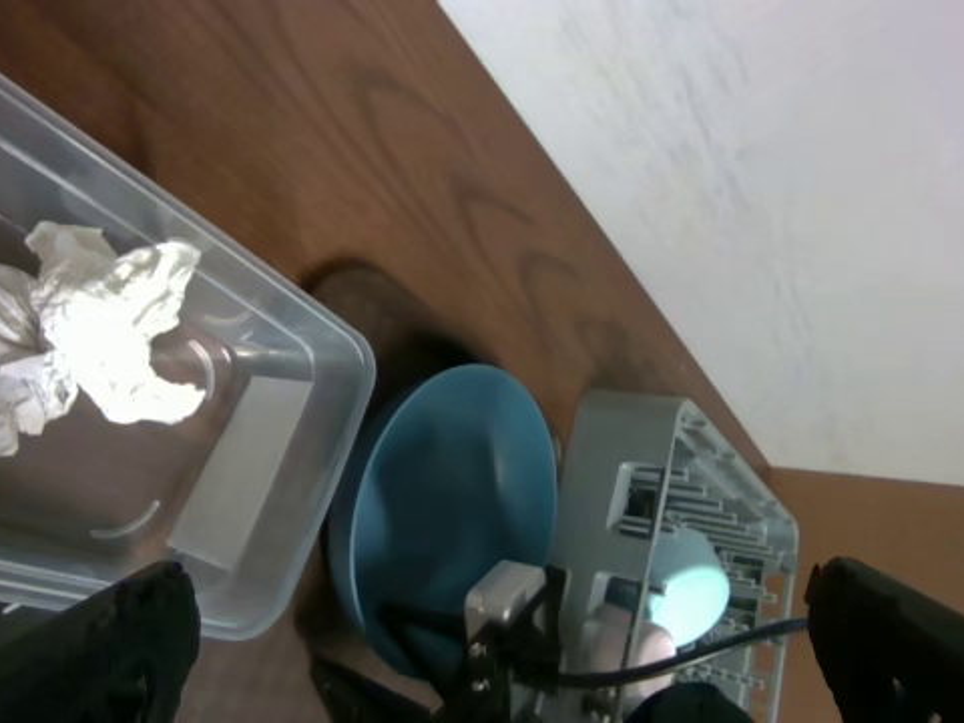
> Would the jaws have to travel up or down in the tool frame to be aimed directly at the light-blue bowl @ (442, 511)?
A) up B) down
B)
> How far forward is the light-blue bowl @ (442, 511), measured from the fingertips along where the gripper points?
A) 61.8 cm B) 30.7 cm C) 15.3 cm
B)
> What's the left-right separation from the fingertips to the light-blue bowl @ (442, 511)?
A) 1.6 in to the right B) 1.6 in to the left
B)
